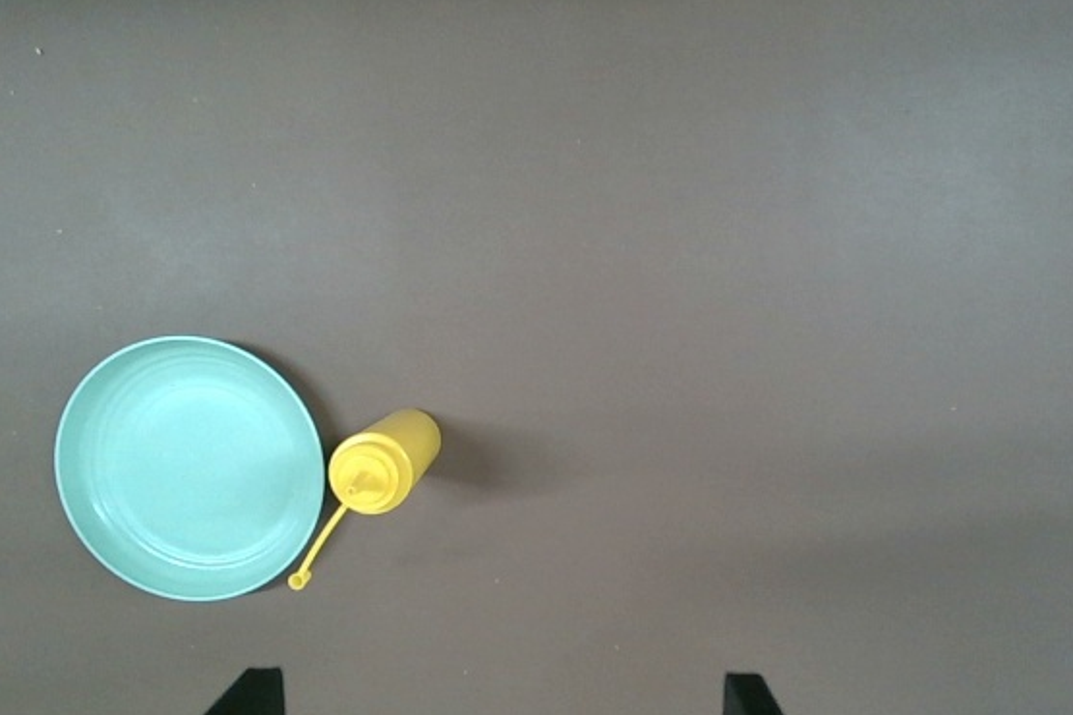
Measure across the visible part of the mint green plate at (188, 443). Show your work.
True size ≈ 19.7 cm
Edge pixels: (189, 337), (189, 600)
Apparent size = 600 − 337 = 263 px
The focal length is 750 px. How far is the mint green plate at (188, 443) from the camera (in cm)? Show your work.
Distance from the camera = focal length × true size ÷ apparent size = 750 × 19.7 ÷ 263 = 56.2 cm
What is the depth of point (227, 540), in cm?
56.9
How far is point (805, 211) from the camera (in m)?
0.539
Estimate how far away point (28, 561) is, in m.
0.582
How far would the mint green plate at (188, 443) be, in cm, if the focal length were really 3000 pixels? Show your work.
Distance from the camera = focal length × true size ÷ apparent size = 3000 × 19.7 ÷ 263 = 224.7 cm
